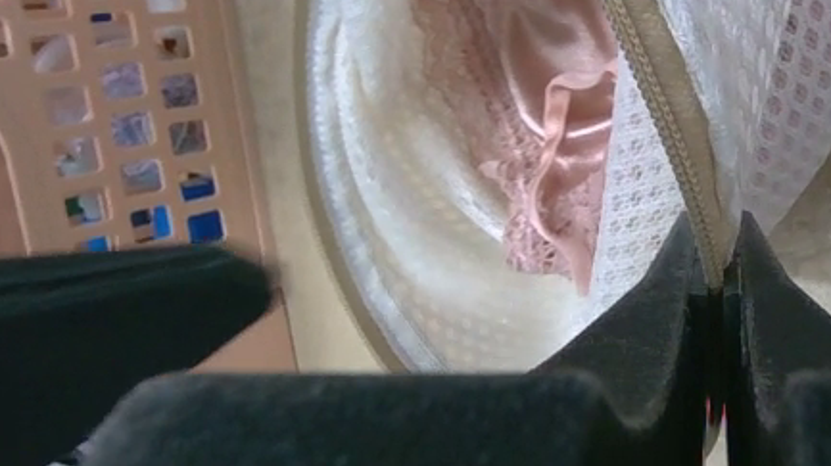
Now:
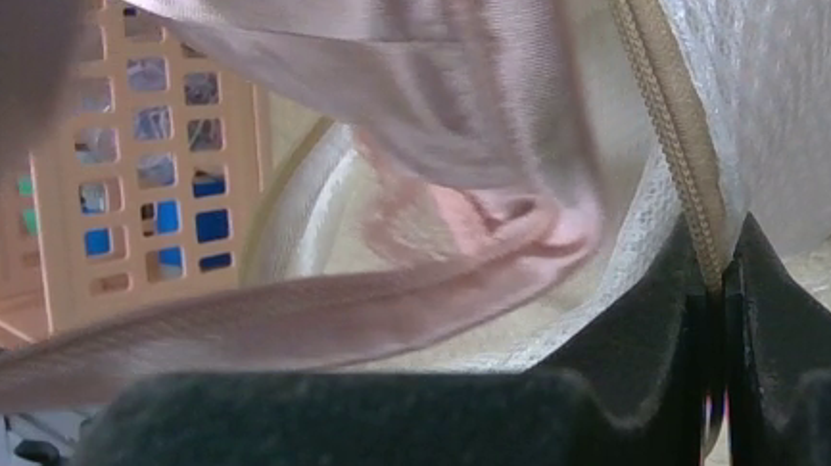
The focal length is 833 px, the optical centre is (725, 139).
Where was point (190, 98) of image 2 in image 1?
[171, 101]
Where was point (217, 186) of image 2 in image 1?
[207, 188]
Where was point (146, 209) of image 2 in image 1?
[139, 217]
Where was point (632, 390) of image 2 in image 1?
on the gripper
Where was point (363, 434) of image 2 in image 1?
on the gripper
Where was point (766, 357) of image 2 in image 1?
on the gripper
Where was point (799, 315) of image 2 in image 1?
on the gripper
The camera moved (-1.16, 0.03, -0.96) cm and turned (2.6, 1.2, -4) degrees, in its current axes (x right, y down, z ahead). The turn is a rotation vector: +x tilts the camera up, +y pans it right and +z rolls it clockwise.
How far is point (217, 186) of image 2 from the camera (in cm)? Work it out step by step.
Match in image 1: (207, 188)
Lens distortion: small
With the camera's turn undone = (207, 188) rotated by (-2.6, -1.2, 4) degrees = (177, 189)
Parallax in x = 177 - 217 = -40 px
Pixels from centre = 177 - 725 = -548 px
Depth = (focal length * move right - pixels from centre * move ahead) / parallax = (833 * (-1.16) - (-548) * (-0.96)) / (-40) = (-966.28 - 526.08) / (-40) = -1492.36 / (-40) = 37.3 cm
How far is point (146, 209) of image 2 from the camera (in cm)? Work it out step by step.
Match in image 1: (139, 217)
Lens distortion: too large to triangulate
Depth: about 34.8 cm
